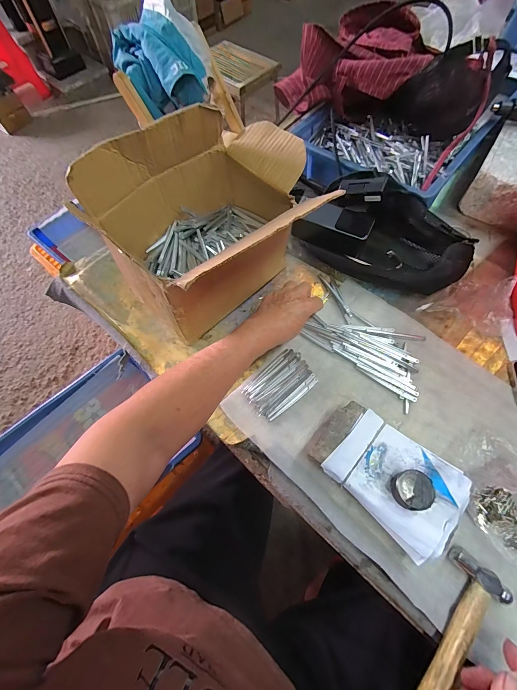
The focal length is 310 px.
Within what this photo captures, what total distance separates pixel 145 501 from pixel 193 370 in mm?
430

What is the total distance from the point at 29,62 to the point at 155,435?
6.401ft

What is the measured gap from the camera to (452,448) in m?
0.392

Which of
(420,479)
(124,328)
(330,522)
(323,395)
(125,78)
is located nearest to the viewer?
(420,479)

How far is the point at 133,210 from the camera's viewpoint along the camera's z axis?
421mm

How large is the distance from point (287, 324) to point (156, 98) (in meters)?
0.838

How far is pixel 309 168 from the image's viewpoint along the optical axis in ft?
1.959

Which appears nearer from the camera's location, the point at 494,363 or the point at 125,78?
the point at 494,363

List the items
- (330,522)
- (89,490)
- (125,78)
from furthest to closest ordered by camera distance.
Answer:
1. (125,78)
2. (330,522)
3. (89,490)

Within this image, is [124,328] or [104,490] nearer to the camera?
[104,490]

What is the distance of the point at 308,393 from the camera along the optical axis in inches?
17.24

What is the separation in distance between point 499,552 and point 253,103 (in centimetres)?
182.4

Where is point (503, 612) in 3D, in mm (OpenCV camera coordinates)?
(255, 278, 324)

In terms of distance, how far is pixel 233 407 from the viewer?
0.421 metres

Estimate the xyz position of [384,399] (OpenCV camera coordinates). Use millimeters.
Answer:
(174, 75, 431)

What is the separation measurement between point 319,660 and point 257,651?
0.081 m

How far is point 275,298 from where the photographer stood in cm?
42.5

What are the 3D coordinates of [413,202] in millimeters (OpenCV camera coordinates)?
(244, -225, 490)

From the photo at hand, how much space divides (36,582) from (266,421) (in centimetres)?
28.3

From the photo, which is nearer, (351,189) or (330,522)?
(330,522)

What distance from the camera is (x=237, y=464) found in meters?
0.467

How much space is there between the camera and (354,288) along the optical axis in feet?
1.675

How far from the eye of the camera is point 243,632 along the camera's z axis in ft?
1.097
